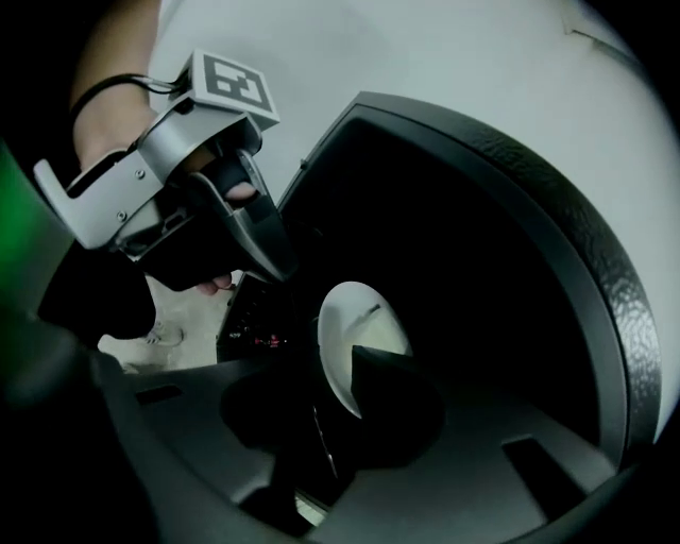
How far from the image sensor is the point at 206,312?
72.3cm

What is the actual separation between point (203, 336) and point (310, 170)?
941 millimetres

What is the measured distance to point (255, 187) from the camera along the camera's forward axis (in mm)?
90

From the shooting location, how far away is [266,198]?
94mm

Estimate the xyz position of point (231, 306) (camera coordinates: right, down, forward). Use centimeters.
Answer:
(-29.4, 10.3, 38.7)

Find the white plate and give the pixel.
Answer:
[356, 320]

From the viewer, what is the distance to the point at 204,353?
606mm

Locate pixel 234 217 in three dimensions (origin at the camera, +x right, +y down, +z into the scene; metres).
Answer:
(-0.061, -0.030, 0.083)

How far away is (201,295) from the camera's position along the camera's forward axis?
75.0cm

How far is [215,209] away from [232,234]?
19 mm

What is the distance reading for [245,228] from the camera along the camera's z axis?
0.090 meters

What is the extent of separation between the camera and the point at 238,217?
0.276 ft

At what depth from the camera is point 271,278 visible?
0.405 feet
